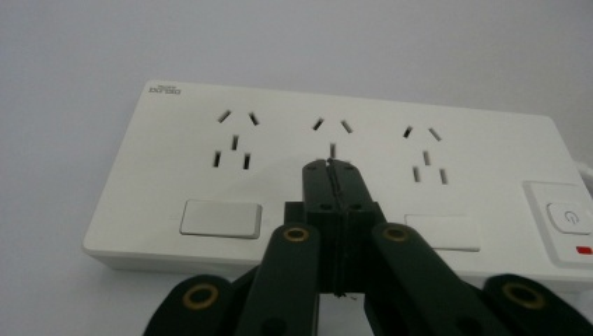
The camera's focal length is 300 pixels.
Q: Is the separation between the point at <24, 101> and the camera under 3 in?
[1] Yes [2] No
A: [2] No
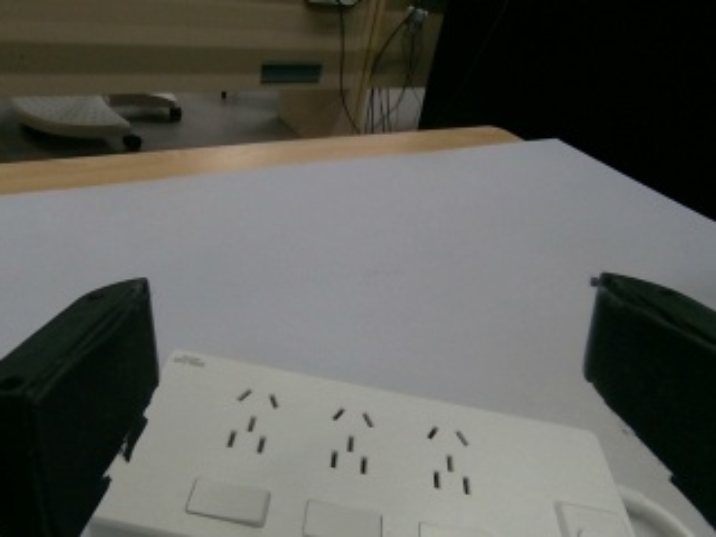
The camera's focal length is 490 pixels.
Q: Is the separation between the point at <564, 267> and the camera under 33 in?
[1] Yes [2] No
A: [1] Yes
